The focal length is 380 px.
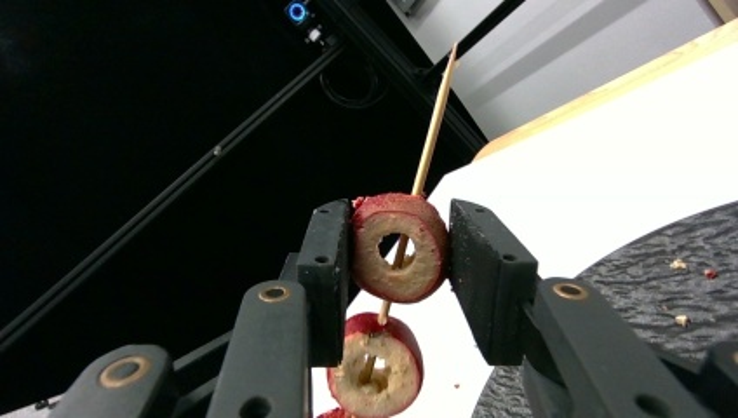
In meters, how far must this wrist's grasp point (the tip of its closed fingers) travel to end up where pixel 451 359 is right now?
0.17

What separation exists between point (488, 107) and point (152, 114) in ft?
4.21

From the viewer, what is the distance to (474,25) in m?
1.43

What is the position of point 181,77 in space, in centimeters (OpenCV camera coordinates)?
(-61.2, -43.0, 123.5)

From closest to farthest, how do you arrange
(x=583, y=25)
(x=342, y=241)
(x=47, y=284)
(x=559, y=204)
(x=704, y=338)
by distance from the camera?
(x=342, y=241) < (x=704, y=338) < (x=559, y=204) < (x=47, y=284) < (x=583, y=25)

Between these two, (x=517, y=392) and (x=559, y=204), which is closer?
(x=517, y=392)

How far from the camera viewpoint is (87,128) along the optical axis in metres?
1.12

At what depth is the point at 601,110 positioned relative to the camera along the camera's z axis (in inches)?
13.89

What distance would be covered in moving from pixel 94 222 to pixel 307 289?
129.1cm

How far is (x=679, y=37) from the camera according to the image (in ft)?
3.57

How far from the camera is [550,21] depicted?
127.2 cm

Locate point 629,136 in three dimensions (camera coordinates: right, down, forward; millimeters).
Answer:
(198, -55, 285)

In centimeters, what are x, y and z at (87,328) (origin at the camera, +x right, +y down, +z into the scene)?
(-79.8, 34.1, 106.8)

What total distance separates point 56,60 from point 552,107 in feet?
5.45

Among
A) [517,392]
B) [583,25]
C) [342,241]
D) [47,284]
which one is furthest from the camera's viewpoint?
[583,25]

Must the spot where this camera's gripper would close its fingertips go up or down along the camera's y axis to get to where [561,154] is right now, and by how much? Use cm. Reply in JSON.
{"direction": "up", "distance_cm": 5.7}

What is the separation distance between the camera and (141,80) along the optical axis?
118.7 cm

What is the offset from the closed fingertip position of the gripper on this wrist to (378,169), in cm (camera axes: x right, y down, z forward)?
(3.1, -15.7, 136.6)

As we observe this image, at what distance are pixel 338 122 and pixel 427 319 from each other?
3.969 ft

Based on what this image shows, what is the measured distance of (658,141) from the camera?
0.25 meters

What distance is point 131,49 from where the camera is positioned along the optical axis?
118.7 centimetres

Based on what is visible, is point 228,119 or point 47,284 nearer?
point 47,284

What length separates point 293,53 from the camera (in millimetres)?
1405

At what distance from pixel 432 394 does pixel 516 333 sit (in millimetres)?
191

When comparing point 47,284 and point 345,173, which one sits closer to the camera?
point 47,284

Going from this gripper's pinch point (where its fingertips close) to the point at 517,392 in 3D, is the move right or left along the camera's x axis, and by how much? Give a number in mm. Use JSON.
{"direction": "right", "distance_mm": 57}

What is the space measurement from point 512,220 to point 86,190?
1224 mm
